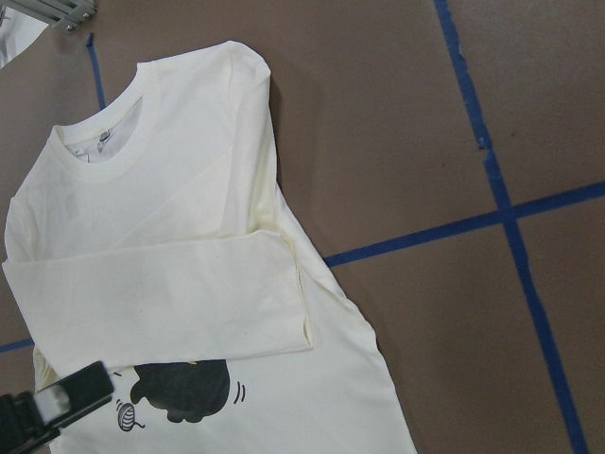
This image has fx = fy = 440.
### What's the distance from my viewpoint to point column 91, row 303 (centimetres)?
About 54.1 centimetres.

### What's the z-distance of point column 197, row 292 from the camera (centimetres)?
About 46.4 centimetres.

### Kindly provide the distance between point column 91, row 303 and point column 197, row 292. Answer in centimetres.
About 17.1 centimetres.

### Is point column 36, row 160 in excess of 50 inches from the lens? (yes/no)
No.

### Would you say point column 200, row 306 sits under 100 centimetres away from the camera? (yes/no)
Yes.

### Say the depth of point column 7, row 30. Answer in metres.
About 0.815 metres.

